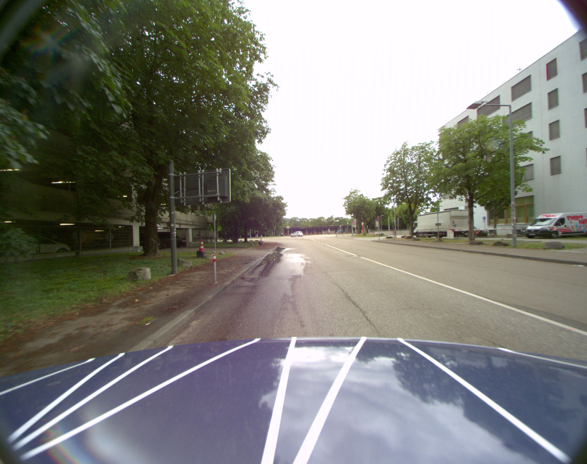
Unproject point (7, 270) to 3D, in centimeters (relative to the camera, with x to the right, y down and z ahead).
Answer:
(-1084, 137, 778)

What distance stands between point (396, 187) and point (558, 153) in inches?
684

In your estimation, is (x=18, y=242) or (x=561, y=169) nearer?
(x=18, y=242)

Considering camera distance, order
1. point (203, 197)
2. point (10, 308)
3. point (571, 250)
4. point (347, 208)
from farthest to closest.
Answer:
point (347, 208), point (571, 250), point (203, 197), point (10, 308)

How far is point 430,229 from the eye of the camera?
28.4m

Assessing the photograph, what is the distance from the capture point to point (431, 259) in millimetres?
9911

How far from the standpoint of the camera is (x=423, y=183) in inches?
948

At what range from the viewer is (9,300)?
15.1ft

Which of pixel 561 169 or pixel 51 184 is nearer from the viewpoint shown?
pixel 51 184

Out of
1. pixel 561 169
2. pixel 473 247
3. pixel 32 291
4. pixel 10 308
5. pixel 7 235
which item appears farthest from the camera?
pixel 561 169

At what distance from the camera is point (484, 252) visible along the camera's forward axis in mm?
10902

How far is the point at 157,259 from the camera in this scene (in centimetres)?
1071

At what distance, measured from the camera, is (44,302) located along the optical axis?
468cm

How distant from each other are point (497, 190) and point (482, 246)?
14.3 feet

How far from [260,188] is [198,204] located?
17256 mm

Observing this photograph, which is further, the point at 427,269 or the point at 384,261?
the point at 384,261

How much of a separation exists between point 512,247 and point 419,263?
7077mm

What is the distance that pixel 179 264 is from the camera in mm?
9219

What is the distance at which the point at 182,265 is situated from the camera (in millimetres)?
9241

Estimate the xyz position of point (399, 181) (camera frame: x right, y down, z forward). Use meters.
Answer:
(11.71, -5.93, 22.99)

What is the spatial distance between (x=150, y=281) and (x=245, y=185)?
31.4 feet

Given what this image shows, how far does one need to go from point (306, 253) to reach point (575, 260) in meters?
12.6

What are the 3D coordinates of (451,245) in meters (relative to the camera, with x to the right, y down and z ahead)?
(11.15, 0.81, 14.64)
